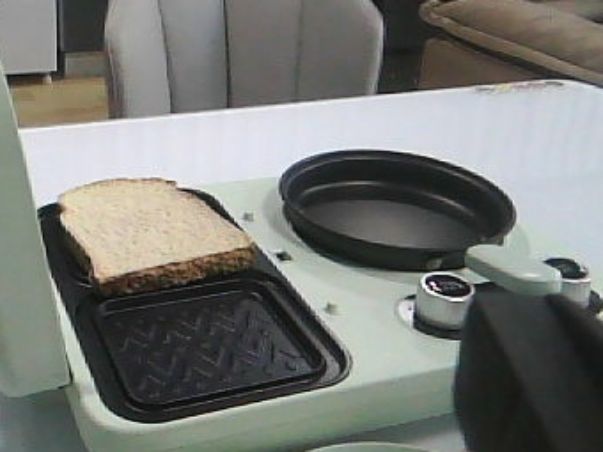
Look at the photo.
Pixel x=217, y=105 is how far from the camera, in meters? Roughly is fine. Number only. 1.48
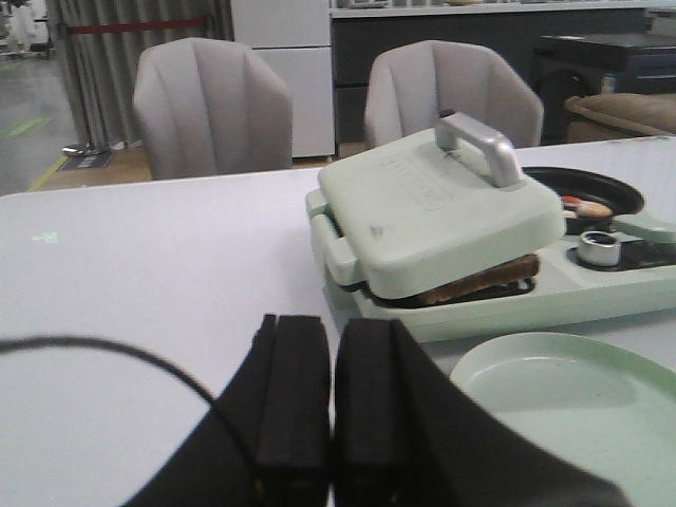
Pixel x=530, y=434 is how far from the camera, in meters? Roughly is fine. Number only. 0.35
